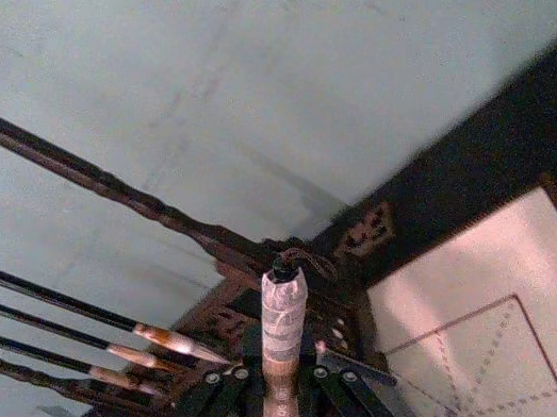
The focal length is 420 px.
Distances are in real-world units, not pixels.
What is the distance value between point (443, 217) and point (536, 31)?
0.14 meters

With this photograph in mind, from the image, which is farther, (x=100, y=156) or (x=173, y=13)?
(x=100, y=156)

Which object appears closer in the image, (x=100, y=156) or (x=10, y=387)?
(x=100, y=156)

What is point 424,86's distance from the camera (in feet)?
1.01

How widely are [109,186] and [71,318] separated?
0.40 meters

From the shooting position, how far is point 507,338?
0.731ft

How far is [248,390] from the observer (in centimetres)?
14.7

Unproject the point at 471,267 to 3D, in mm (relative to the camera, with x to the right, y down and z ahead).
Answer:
(116, 36, 257)

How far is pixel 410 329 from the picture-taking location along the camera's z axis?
0.27 m

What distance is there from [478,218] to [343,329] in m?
0.11

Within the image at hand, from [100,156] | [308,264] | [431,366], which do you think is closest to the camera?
[431,366]

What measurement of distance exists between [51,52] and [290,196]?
0.22m

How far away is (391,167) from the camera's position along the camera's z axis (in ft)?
1.19

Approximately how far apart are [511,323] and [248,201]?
23.5 cm

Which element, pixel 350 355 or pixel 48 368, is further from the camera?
pixel 48 368

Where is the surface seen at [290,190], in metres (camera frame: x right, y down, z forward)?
(0.010, -0.016, 0.383)

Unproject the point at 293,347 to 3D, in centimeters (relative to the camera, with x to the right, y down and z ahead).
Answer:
(0.5, 4.8, 14.5)

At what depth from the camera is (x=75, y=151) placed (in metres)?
0.34

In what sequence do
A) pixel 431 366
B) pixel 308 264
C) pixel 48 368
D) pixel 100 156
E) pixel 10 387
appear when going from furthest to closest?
1. pixel 10 387
2. pixel 48 368
3. pixel 100 156
4. pixel 308 264
5. pixel 431 366

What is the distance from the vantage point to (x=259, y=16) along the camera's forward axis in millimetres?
269

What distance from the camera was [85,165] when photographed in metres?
0.21

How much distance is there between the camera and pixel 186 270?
47.1 centimetres

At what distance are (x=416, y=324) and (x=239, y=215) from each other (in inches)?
7.72
